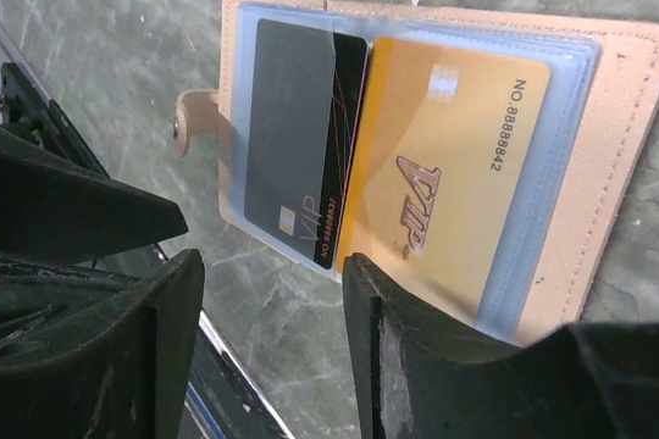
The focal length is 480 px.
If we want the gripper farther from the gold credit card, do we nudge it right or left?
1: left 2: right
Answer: 1
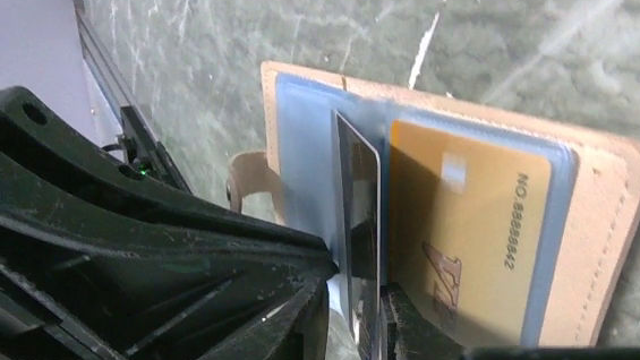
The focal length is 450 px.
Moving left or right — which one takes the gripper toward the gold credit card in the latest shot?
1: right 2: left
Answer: 1
